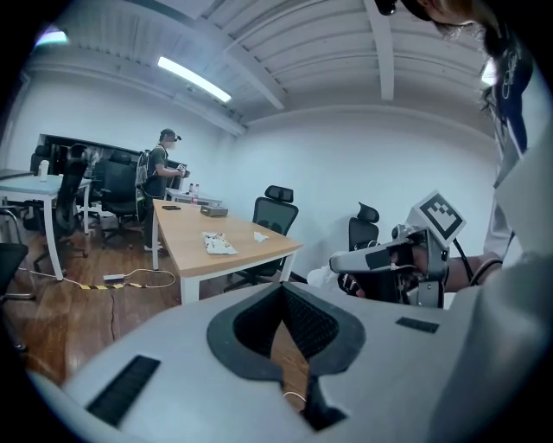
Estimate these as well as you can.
Q: quick q: the pack located at [218, 244] farther from cam than the point at [233, 166]? Write 1 for yes and 0 for no.
A: 0
Q: quick q: the point at [367, 138] farther from cam than the point at [238, 210]? Write 1 for yes and 0 for no.
A: 0
Q: quick q: the point at [270, 221] farther from cam than the point at [254, 187]? Write 1 for yes and 0 for no.
A: 0
